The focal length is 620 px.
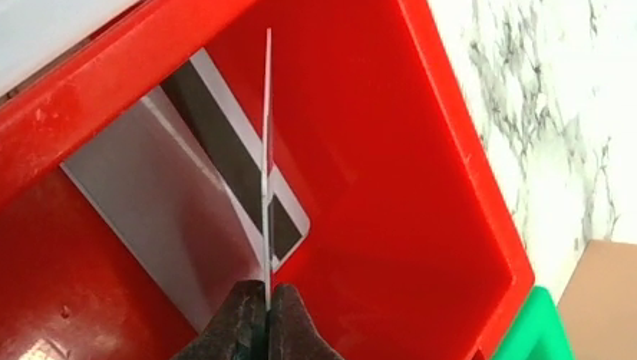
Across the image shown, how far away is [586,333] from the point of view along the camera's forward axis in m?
0.33

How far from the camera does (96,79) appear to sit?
8.9 cm

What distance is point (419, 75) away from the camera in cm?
14.2

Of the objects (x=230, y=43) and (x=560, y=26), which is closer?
(x=230, y=43)

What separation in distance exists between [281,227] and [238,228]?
0.02 metres

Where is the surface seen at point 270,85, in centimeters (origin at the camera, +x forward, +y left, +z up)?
(17.7, 1.4, 2.7)

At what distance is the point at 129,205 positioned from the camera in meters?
0.17

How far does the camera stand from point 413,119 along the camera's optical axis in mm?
152

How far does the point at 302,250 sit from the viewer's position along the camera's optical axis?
214mm

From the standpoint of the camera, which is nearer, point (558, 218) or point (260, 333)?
point (260, 333)

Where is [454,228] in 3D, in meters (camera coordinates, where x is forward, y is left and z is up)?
(0.168, -0.036, -0.013)

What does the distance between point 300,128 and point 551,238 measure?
209 mm

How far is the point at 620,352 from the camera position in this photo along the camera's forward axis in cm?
31.0

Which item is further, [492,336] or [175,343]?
[175,343]

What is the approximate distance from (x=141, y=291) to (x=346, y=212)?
0.221ft

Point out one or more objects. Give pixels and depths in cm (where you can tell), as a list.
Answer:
- whitish-grey card (161,205): 18.0 cm
- thin credit card (269,155)
- red bin (398,55): 14.2 cm

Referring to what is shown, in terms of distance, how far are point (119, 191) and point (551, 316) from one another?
12.8 cm

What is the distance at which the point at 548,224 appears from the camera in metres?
0.34
